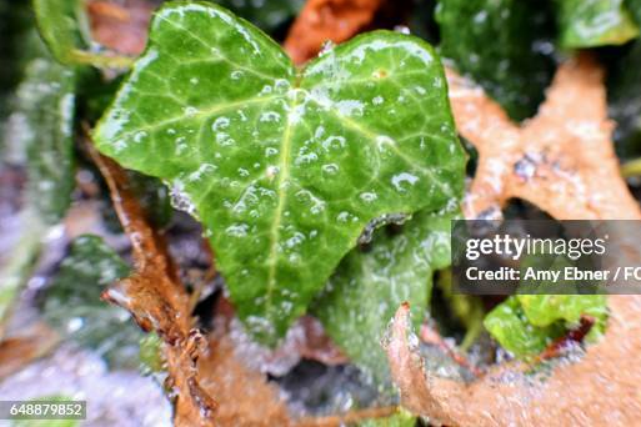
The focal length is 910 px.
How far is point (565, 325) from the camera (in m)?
0.114
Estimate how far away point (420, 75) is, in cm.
11.0
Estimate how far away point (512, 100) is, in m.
0.136
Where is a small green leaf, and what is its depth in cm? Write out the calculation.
Position in the image: (283, 146)
Opposite edges: (110, 109), (460, 186)
Span in the image = sqrt((460 - 110)^2 + (186 - 109)^2) = 358 px
Physical span: about 4.3 cm
Distance = focal length * physical span / span in the image = 910 * 4.3 / 358 = 10.9 cm
